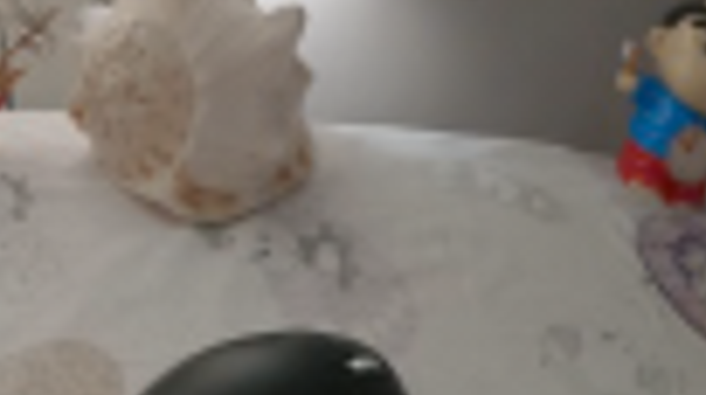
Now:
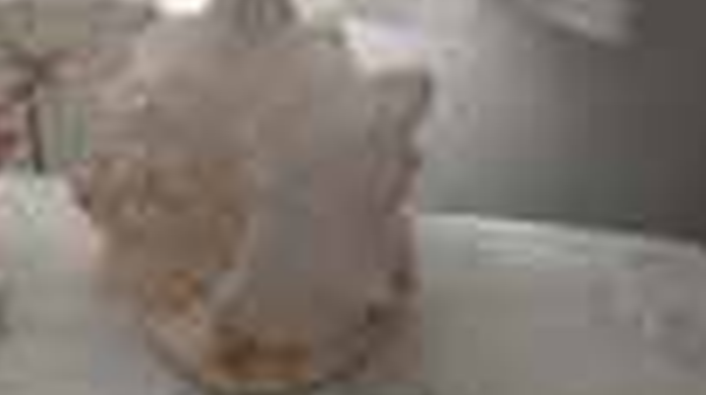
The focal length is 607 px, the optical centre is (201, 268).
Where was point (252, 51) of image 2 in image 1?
[193, 3]
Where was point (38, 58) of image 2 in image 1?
[37, 16]
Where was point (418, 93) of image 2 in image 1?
[296, 19]
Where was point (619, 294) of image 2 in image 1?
[479, 173]
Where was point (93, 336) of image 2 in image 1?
[91, 199]
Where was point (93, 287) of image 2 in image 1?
[84, 172]
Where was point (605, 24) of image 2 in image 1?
out of view
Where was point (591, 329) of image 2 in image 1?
[453, 192]
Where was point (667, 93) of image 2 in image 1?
[540, 33]
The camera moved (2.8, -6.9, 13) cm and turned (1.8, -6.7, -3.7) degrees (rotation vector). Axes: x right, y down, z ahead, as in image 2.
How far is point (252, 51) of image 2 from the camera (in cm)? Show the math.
Match in image 1: (193, 3)
Lens distortion: too large to triangulate
Depth: about 24.5 cm
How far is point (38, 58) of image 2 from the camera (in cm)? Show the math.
Match in image 1: (37, 16)
Lens distortion: too large to triangulate
Depth: about 32.0 cm
